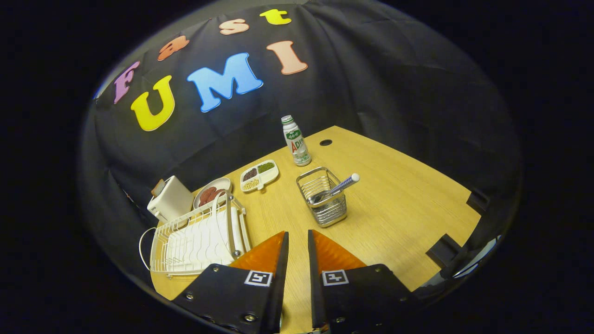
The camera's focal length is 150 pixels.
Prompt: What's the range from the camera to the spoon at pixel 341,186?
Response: 241 mm

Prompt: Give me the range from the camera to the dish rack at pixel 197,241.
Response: 334 mm

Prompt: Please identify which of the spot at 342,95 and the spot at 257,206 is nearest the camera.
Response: The spot at 257,206

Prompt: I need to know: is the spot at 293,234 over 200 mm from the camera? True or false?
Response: True

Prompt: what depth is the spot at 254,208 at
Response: 421 mm

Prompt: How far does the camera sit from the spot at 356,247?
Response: 223 mm

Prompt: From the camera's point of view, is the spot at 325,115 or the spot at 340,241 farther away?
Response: The spot at 325,115

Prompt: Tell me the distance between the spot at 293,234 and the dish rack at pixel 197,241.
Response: 313 mm

